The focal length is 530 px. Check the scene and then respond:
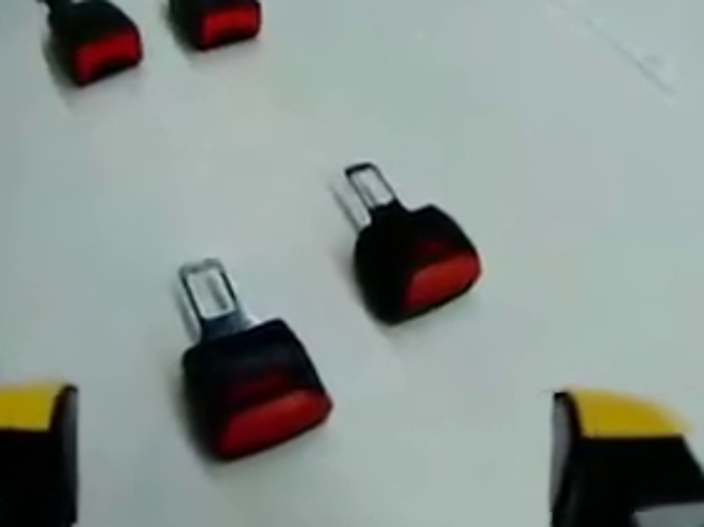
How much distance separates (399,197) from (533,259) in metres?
0.086

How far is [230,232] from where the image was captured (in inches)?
10.12

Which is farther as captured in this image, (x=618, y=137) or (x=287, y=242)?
(x=618, y=137)

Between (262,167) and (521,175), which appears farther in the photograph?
(521,175)

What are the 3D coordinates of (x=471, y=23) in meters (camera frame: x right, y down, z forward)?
(0.109, -0.204, 0.416)

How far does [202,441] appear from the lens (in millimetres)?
203

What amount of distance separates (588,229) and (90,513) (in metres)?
0.308

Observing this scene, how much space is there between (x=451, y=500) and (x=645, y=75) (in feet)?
1.456

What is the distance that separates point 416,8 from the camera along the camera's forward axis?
16.17 inches

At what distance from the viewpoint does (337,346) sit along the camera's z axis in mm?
238

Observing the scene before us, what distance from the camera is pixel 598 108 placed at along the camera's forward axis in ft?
1.275

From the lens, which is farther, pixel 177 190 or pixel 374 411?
pixel 177 190

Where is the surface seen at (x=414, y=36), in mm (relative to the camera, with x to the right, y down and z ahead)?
(52, -177, 384)

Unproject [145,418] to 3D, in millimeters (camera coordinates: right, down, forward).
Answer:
(-83, 68, 201)

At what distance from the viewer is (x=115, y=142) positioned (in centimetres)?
26.9

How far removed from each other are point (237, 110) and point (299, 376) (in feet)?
0.582

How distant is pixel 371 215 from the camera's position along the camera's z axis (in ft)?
0.869

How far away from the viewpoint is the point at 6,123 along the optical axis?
258 mm

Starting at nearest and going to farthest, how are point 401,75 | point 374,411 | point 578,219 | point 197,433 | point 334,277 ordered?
1. point 197,433
2. point 374,411
3. point 334,277
4. point 578,219
5. point 401,75

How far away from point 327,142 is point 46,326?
0.186 m

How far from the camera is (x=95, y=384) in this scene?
0.203 m

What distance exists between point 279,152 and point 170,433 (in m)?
0.166

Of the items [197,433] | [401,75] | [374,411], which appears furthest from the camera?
[401,75]
